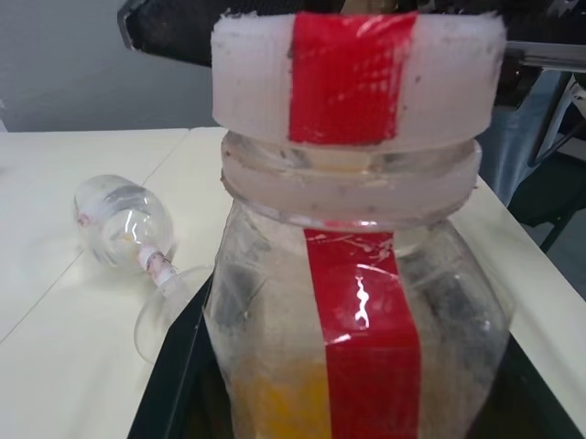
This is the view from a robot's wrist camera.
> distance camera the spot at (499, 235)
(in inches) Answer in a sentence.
The distance between the lens and the spot at (499, 235) is 12.4 inches.
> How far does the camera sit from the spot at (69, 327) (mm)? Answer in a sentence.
The distance between the lens and the spot at (69, 327) is 246 millimeters.
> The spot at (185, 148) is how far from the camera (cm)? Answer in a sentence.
Seen from the camera, the spot at (185, 148) lies at a depth of 49.8 centimeters.
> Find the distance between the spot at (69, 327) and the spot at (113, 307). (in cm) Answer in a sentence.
Taking depth into account, the spot at (69, 327) and the spot at (113, 307) are 3.0 centimeters apart.
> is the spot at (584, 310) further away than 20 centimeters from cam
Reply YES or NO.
YES
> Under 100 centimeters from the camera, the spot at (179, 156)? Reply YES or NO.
YES
